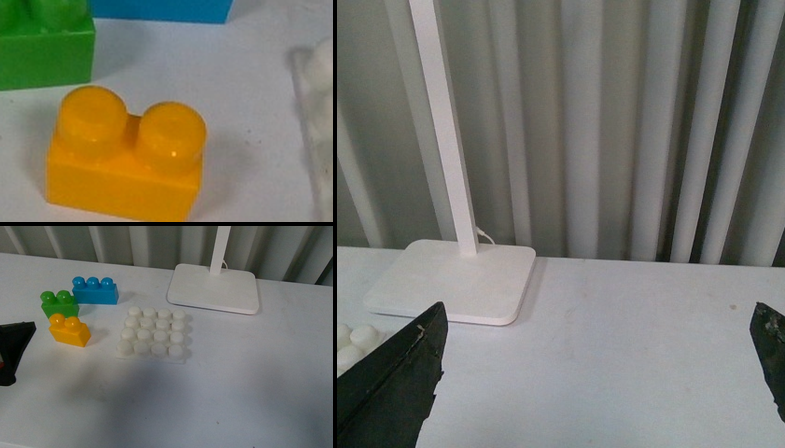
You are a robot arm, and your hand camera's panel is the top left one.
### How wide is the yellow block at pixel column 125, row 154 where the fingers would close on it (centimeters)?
6.1 centimeters

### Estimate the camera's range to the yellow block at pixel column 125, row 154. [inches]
9.3 inches

